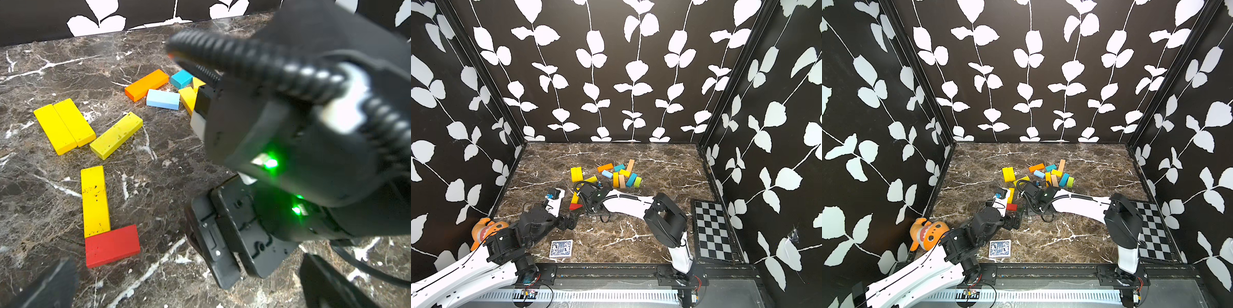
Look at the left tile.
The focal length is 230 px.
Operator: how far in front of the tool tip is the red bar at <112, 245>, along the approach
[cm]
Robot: 12.3 cm
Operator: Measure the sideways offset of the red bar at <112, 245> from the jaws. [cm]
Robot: Left by 8.4 cm
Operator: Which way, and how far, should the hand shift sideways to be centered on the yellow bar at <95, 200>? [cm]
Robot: Left by 11.6 cm
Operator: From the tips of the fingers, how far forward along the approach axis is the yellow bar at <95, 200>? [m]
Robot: 0.168 m
